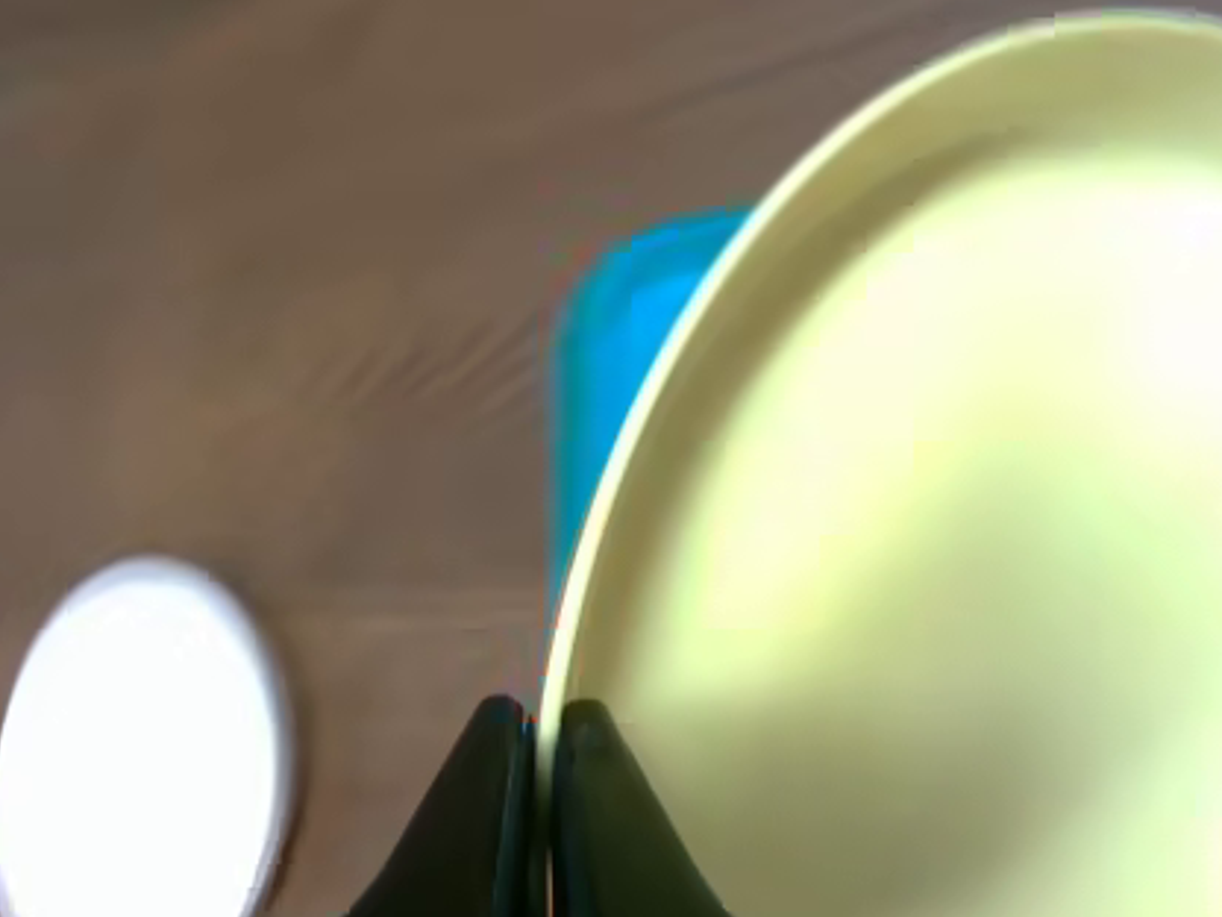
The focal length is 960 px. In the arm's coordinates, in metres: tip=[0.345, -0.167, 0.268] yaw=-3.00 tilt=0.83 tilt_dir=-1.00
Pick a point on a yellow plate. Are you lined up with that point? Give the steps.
Yellow plate: at (1017, 621)
Spot straight below the gripper: (859, 706)
Error right in the image ~ 0.047 m
Error up in the image ~ 0.015 m
Image right, in the arm's axes = (cos(yaw), sin(yaw)) = (cos(-3.00), sin(-3.00)) = (-0.990, -0.141)
Image up, in the arm's axes = (-sin(yaw), cos(yaw)) = (0.141, -0.990)
Move = error right * image right + error up * image up = 0.047 * (-0.990, -0.141) + 0.015 * (0.141, -0.990) = (-0.044, -0.021) m
Target = tip + move = (0.345, -0.167) + (-0.044, -0.021) = (0.301, -0.188) m
Distance to move = sqrt((-0.044)**2 + (-0.021)**2) = 0.049 m
Lined up (within 0.02 m)? 0.049 >= 0.02, so no
